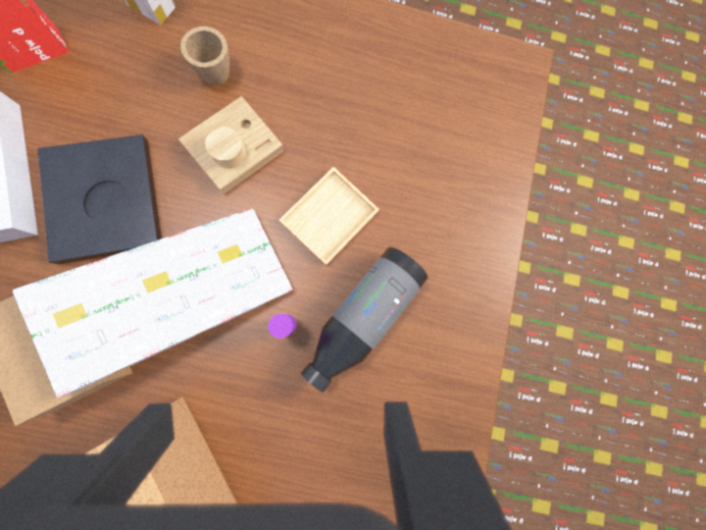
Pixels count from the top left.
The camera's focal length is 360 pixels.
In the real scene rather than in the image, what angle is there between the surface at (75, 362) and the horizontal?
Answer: approx. 15°
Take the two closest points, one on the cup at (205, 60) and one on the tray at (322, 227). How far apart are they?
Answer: approx. 0.160 meters
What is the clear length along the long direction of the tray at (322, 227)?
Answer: approx. 0.082 meters
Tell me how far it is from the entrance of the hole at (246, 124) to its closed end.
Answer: approx. 0.009 meters
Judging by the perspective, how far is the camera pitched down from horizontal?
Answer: approx. 80°
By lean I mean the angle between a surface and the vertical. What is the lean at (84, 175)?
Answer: approx. 90°
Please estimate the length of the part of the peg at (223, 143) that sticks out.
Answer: approx. 0.021 meters
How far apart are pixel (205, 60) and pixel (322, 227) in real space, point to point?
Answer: approx. 0.238 meters
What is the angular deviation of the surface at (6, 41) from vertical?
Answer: approx. 13°
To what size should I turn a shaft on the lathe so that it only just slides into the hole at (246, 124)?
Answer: approx. 0.012 meters
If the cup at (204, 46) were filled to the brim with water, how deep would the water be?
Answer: approx. 0.037 meters
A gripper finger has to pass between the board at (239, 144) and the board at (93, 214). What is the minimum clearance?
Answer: approx. 0.037 meters
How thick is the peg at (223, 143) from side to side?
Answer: approx. 0.037 meters
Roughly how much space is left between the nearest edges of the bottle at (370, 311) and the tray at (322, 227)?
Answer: approx. 0.039 meters
